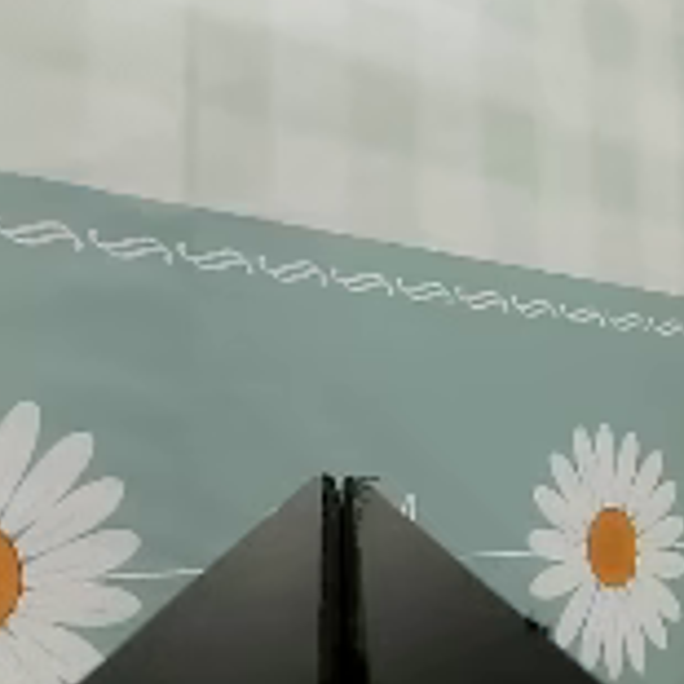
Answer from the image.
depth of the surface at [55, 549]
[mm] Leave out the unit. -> 339
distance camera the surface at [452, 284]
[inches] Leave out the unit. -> 18.2
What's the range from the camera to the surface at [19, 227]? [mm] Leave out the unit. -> 348
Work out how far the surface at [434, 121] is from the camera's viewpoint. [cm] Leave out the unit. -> 47.0
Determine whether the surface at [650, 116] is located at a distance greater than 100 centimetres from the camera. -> No
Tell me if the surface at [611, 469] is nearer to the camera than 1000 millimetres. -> Yes
